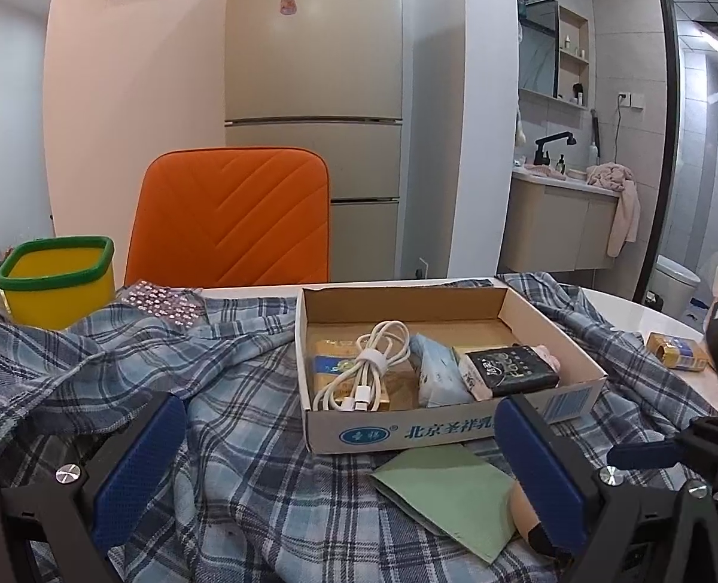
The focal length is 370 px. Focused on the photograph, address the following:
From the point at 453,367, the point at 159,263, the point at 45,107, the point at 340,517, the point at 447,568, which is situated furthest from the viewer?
the point at 45,107

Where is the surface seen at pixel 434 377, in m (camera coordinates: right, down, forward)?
(0.054, 0.061, 0.254)

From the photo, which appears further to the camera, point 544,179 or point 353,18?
point 544,179

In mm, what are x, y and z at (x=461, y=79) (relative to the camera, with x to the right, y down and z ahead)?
(371, -741, 1107)

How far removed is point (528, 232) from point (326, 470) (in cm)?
144.3

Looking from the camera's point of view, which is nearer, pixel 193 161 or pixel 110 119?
pixel 193 161

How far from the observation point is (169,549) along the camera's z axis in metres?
0.150

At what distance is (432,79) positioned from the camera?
1300mm

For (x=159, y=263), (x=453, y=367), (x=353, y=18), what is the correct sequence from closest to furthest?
(x=453, y=367), (x=159, y=263), (x=353, y=18)

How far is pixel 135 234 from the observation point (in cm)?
55.4

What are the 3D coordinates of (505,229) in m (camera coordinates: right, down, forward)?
(0.645, -0.267, 1.508)

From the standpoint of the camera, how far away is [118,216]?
1358mm

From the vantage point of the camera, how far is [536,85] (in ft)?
5.134

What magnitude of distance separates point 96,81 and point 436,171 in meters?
1.513

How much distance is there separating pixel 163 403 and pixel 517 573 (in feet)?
0.643

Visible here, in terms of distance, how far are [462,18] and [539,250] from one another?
1.001 meters

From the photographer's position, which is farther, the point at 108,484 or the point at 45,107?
the point at 45,107

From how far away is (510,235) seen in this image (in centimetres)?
149.3

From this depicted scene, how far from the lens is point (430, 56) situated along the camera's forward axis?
50.18 inches

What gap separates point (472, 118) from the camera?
1.154 metres

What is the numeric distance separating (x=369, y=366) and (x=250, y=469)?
11.2 cm

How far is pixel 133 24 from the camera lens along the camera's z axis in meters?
1.018

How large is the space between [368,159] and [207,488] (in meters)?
1.018
